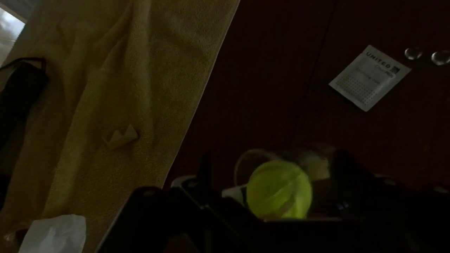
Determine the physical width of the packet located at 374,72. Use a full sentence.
A grasp on the packet located at 374,72 requires a jaw opening of about 7.9 cm.
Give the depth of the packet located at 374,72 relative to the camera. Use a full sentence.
The packet located at 374,72 lies at roughly 34.8 cm from the camera.
